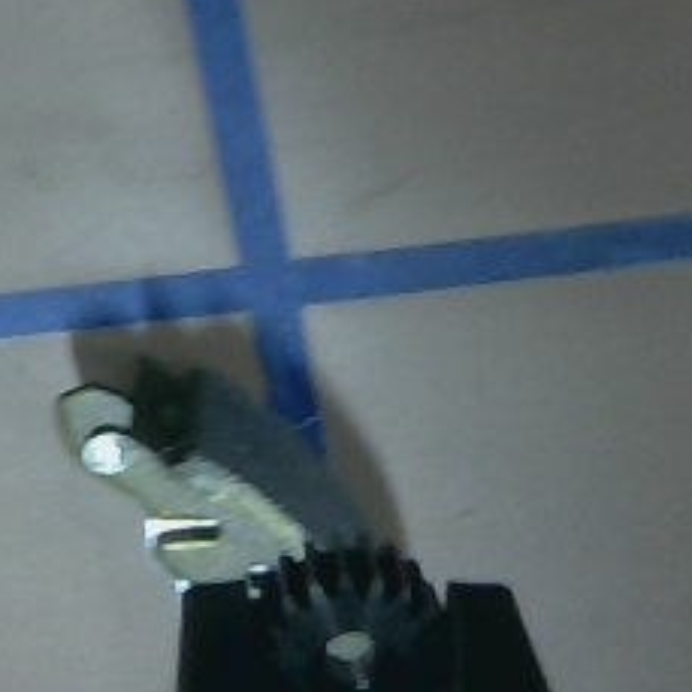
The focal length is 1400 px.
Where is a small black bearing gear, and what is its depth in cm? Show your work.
Position in the image: (355, 617)
Edges: (266, 657), (444, 644)
Size in pixels = √((444 − 266)² + (657 − 644)²) = 178 px
Physical size ≈ 1.8 cm
Distance from the camera = focal length × physical size ÷ size in pixels = 1400 × 1.8 ÷ 178 = 14.2 cm
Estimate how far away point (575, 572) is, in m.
0.296
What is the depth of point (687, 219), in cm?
26.4
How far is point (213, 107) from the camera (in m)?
0.257
